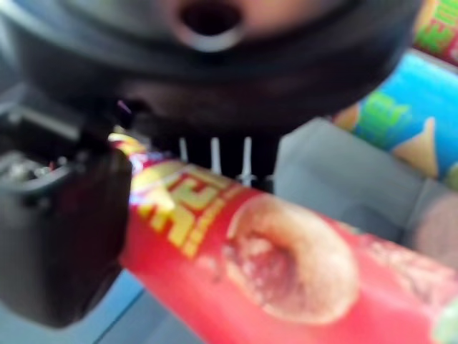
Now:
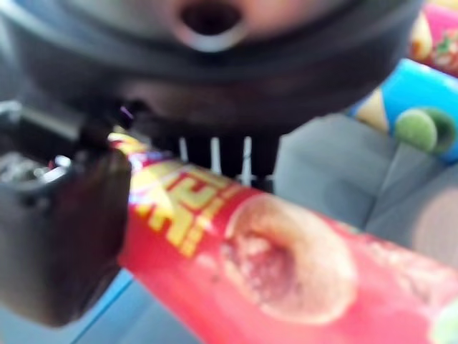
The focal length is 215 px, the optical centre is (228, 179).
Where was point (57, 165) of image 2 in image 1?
moved
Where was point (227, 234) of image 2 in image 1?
moved
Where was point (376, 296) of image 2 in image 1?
moved
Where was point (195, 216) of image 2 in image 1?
moved
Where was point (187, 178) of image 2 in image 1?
moved
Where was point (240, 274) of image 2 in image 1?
moved
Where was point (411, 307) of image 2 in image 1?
moved
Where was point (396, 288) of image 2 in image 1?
moved
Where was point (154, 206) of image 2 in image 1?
moved
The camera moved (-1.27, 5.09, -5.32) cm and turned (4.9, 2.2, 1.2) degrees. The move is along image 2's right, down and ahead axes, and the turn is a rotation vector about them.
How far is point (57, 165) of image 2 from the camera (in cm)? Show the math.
In image 1: it moved, so can't triangulate
Depth ≈ 5.7 cm
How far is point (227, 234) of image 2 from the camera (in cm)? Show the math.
In image 1: it moved, so can't triangulate
Depth ≈ 6.9 cm
